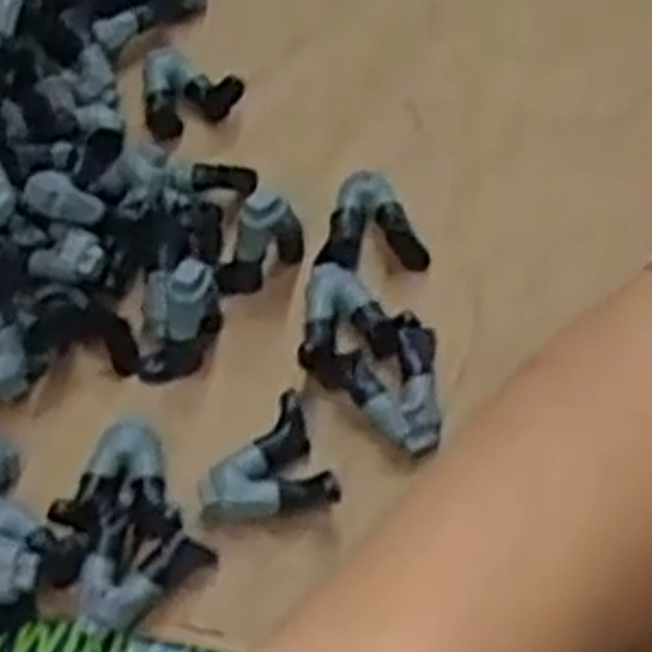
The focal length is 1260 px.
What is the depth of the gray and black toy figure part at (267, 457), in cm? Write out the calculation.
Opposite edges: (201, 488), (340, 489)
Actual size ≈ 4.1 cm
Size in pixels = √((340 − 201)² + (489 − 488)²) = 139 px
Distance = focal length × actual size ÷ size in pixels = 1260 × 4.1 ÷ 139 = 37.2 cm
